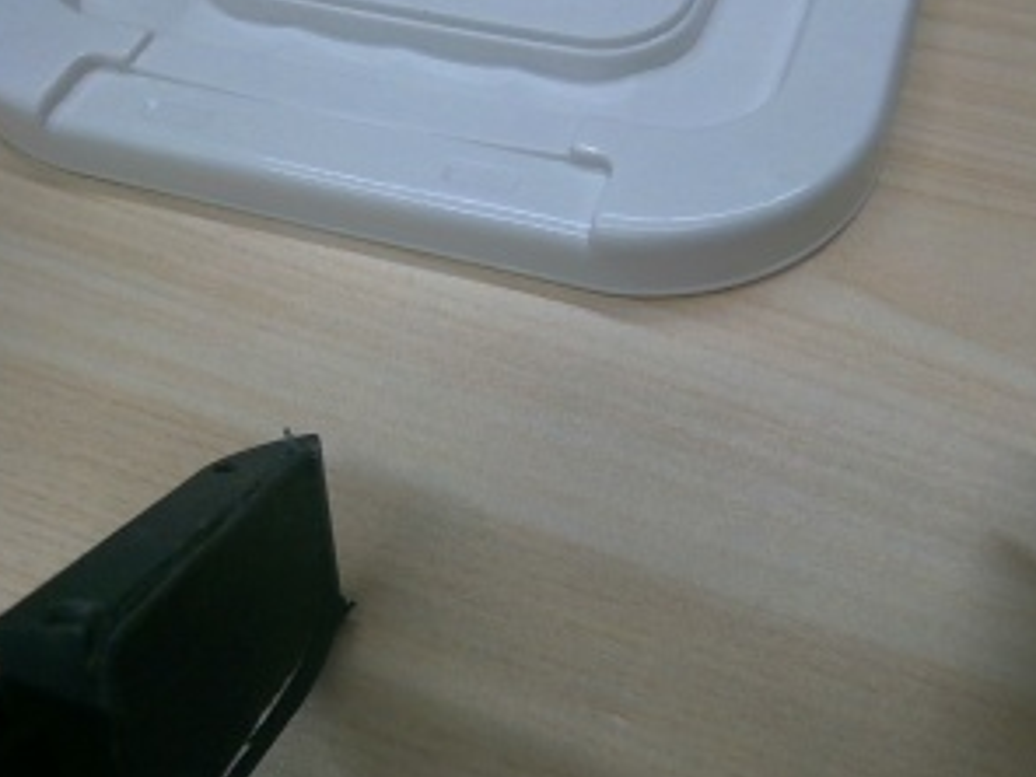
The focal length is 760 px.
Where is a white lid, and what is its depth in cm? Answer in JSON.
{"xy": [610, 141], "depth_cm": 11.6}
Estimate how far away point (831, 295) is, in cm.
11.8
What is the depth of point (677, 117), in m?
0.128
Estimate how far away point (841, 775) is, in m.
0.087
